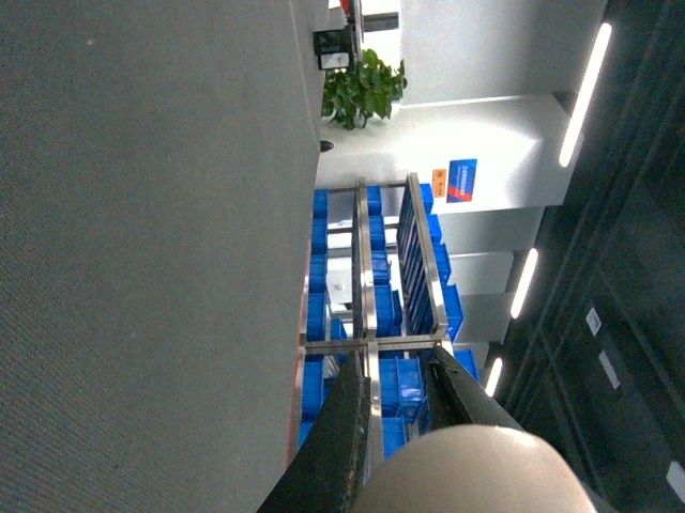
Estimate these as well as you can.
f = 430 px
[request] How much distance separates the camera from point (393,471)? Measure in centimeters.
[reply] 7.2 centimeters.
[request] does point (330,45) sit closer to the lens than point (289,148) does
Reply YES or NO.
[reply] NO.
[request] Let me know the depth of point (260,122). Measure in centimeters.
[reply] 66.3 centimeters.
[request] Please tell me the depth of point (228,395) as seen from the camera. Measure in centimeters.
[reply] 46.5 centimeters.
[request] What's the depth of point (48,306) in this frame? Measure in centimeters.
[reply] 20.7 centimeters.
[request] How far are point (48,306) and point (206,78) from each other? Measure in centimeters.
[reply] 31.6 centimeters.
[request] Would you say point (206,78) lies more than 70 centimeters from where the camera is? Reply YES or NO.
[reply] NO.
